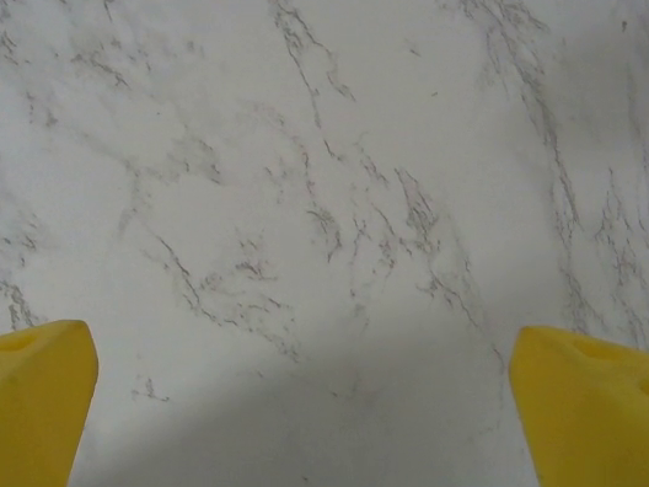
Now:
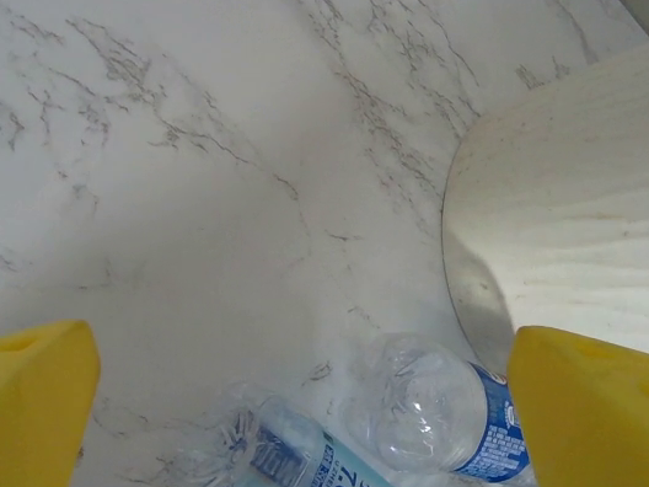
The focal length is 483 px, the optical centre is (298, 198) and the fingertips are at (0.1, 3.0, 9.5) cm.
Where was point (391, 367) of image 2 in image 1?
out of view
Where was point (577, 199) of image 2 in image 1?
out of view
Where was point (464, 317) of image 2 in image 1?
out of view
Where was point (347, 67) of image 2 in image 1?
[570, 266]
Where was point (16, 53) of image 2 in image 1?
[356, 185]
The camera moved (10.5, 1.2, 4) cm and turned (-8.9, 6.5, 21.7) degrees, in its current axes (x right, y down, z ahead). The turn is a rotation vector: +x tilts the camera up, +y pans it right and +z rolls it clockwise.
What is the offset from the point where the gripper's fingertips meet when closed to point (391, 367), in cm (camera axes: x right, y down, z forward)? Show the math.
Same point in image 1: out of view, so can't triangulate
Depth ≈ 22.4 cm
Right of the camera = (x - centre x) * depth / focal length = (391 - 298) * 22.4 / 483 = 4.3 cm
Down from the camera = (y - centre y) * depth / focal length = (367 - 198) * 22.4 / 483 = 7.8 cm
From the fingertips = (right, down, depth) - fingertips = (4.3, 7.8, 22.4) - (0.1, 3.0, 9.5) = (4.2, 4.8, 12.9) cm
Between the fingers? no
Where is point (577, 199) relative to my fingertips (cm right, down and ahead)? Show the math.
Same point in image 1: out of view, so can't triangulate
Depth ≈ 22.5 cm
Right of the camera = (x - centre x) * depth / focal length = (577 - 298) * 22.5 / 483 = 13.0 cm
Down from the camera = (y - centre y) * depth / focal length = (199 - 198) * 22.5 / 483 = 0.0 cm
From the fingertips = (right, down, depth) - fingertips = (13.0, 0.0, 22.5) - (0.1, 3.0, 9.5) = (12.9, -3.0, 13.0) cm
Between the fingers? no
